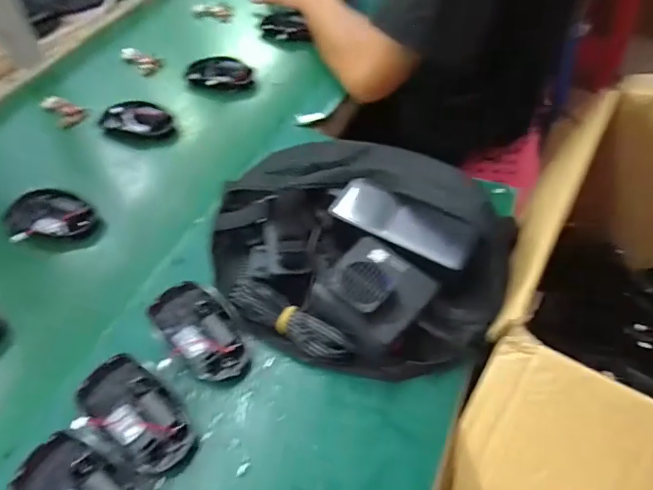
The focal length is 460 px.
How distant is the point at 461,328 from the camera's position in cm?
37.8

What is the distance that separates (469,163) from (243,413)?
691 mm

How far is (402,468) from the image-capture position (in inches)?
13.14

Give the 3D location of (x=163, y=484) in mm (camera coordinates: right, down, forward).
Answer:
(-117, 171, 327)

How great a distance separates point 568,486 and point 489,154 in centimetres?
69.1

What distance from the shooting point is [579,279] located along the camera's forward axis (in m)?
0.693

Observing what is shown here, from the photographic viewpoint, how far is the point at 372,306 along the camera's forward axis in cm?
34.4

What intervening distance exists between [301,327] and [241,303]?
5.9 centimetres

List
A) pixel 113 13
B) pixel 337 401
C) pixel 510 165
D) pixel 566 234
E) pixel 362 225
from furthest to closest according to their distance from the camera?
pixel 510 165 > pixel 113 13 > pixel 566 234 > pixel 362 225 > pixel 337 401

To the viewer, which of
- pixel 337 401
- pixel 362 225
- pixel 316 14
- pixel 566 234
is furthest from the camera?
pixel 566 234

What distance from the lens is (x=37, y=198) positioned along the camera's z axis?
51.1cm

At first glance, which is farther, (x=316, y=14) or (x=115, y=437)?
(x=316, y=14)

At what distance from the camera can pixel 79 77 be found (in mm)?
731

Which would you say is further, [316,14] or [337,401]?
[316,14]

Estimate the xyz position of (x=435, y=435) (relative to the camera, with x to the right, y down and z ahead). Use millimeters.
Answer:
(82, 143, 343)

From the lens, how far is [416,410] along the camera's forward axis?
0.357 meters

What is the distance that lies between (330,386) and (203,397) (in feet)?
0.336

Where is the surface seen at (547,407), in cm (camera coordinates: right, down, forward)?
(15.6, 11.5, 32.3)

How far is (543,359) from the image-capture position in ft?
1.065

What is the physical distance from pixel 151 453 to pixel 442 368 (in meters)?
0.228

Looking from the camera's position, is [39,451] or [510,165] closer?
[39,451]

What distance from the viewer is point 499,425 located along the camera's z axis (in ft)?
1.107

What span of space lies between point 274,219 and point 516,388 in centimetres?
23.7
